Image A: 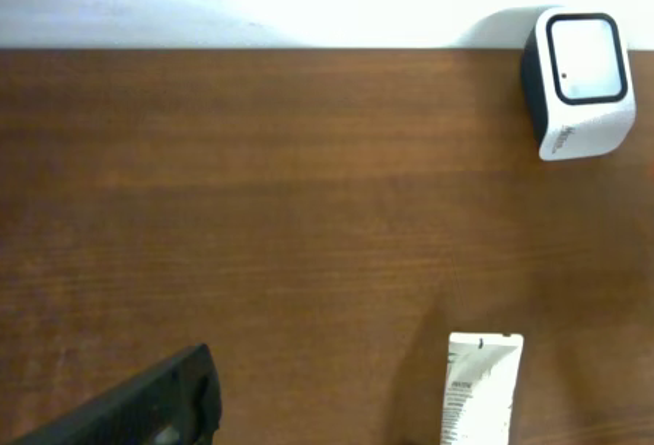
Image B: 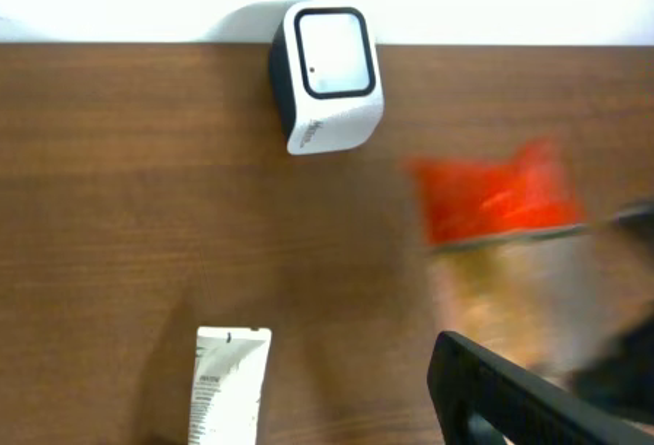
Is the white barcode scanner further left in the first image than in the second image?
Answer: no
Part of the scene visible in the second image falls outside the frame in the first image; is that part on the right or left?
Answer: right
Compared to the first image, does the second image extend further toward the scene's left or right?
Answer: right
